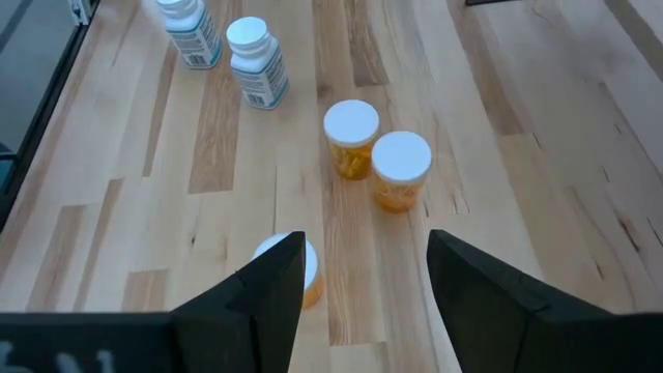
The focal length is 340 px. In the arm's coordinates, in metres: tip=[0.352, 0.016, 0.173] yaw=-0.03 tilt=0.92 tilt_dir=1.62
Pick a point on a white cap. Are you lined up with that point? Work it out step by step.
White cap: at (350, 120)
Spot straight below the gripper: (374, 336)
Error right in the image: about -0.010 m
Error up in the image: about 0.153 m
Image right, in the arm's axes = (cos(yaw), sin(yaw)) = (cos(-0.03), sin(-0.03)) = (1.000, -0.030)
Image up, in the arm's axes = (-sin(yaw), cos(yaw)) = (0.030, 1.000)
Move = error right * image right + error up * image up = -0.010 * (1.000, -0.030) + 0.153 * (0.030, 1.000) = (-0.005, 0.153) m
Goal = tip + move = (0.352, 0.016) + (-0.005, 0.153) = (0.347, 0.169) m
Length of the move = sqrt((-0.005)^2 + 0.153^2) = 0.153 m
Lined up (within 0.02 m)? 0.153 >= 0.02, so no
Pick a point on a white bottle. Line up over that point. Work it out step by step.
White bottle: at (256, 61)
Spot straight below the gripper: (374, 336)
Error right in the image: about -0.099 m
Error up in the image: about 0.235 m
Image right, in the arm's axes = (cos(yaw), sin(yaw)) = (cos(-0.03), sin(-0.03)) = (1.000, -0.030)
Image up, in the arm's axes = (-sin(yaw), cos(yaw)) = (0.030, 1.000)
Move = error right * image right + error up * image up = -0.099 * (1.000, -0.030) + 0.235 * (0.030, 1.000) = (-0.092, 0.238) m
Goal = tip + move = (0.352, 0.016) + (-0.092, 0.238) = (0.260, 0.254) m
Length of the move = sqrt((-0.092)^2 + 0.238^2) = 0.255 m
Lined up before moving (within 0.02 m)? 0.255 >= 0.02, so no
